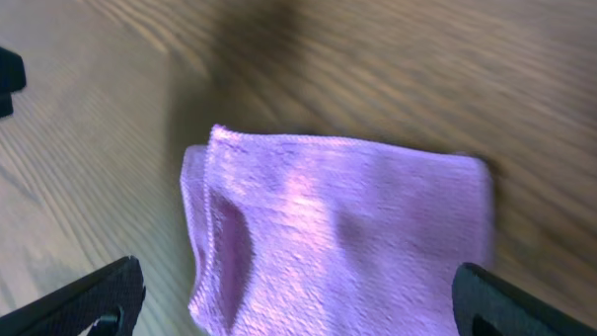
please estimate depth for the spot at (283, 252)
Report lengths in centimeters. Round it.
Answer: 17 cm
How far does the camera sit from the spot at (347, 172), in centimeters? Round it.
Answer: 16 cm
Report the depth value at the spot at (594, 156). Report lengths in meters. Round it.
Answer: 0.17 m
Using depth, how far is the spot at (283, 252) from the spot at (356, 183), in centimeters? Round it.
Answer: 5 cm
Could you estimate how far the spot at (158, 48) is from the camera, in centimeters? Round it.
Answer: 29 cm
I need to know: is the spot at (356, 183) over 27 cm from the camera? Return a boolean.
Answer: false
